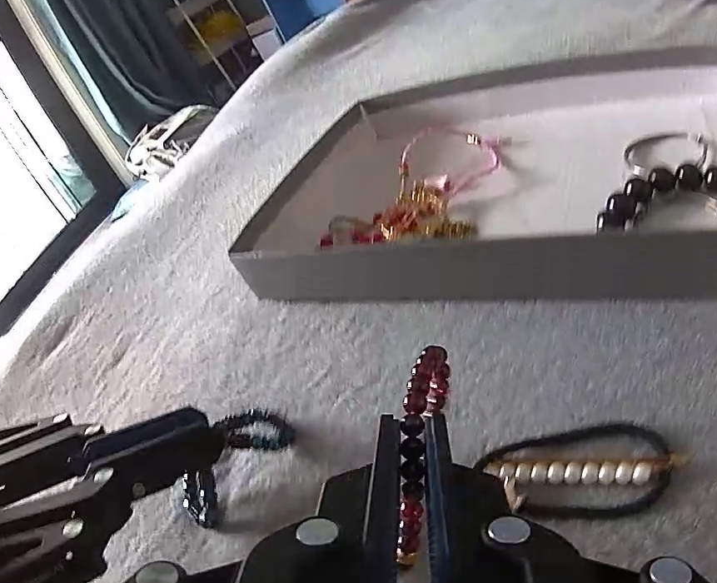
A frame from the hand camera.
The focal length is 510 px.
<question>Tell me: point (x=666, y=431) or point (x=196, y=213), which is nearer the camera? Format: JSON</question>
<answer>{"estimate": "point (x=666, y=431)"}</answer>
<question>Estimate the distance that separates point (x=256, y=77) and point (x=540, y=346). Answer in centimeters. Format: JSON</question>
<answer>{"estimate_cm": 64.5}</answer>
<question>Which of point (x=256, y=77) and point (x=51, y=384) is the camera farther from? Format: JSON</question>
<answer>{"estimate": "point (x=256, y=77)"}</answer>
<question>Of the two, point (x=540, y=346) and point (x=385, y=272), which is closest to the camera? Format: JSON</question>
<answer>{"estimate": "point (x=540, y=346)"}</answer>
